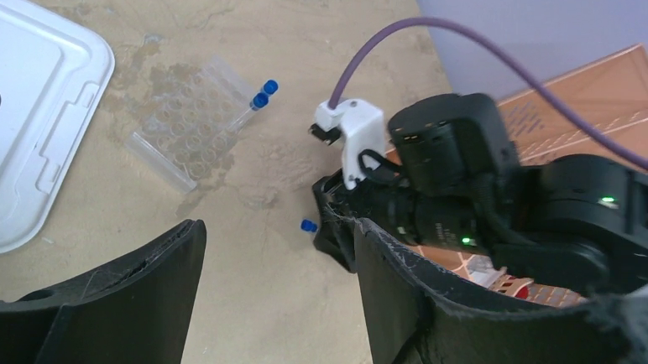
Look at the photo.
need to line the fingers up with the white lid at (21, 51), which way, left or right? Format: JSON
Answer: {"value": "left"}
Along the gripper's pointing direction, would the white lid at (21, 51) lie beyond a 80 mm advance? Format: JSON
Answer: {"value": true}
